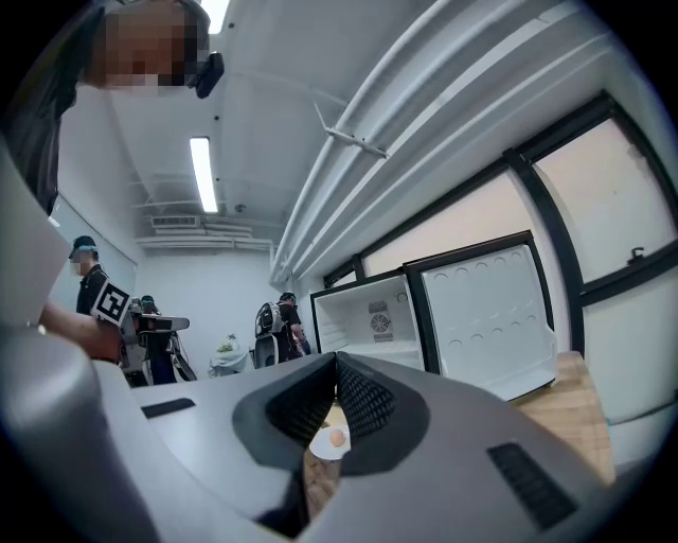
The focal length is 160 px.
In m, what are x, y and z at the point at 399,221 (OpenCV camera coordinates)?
(0.524, -0.457, 1.270)

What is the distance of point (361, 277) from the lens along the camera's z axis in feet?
5.906

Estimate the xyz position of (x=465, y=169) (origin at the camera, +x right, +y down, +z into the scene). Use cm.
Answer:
(77.7, -64.6, 71.5)

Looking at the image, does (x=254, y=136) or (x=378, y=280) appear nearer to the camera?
(x=378, y=280)

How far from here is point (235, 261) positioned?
2.905 meters

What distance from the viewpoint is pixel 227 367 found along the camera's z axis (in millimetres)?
2020

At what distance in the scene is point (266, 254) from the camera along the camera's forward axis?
324.8cm

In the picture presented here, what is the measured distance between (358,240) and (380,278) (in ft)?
3.591

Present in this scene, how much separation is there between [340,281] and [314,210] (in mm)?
1126

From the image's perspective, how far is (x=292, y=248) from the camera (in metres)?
2.053

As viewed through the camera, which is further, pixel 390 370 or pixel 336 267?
pixel 336 267

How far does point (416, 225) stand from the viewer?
1.223 meters

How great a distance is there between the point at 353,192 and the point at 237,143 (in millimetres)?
1691

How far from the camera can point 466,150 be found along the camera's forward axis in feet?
1.925

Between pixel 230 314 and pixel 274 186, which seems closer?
pixel 274 186

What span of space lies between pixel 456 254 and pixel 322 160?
0.888 metres

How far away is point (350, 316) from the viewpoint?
2.569 ft

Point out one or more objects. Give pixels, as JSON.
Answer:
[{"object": "egg plate", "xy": [329, 440]}]
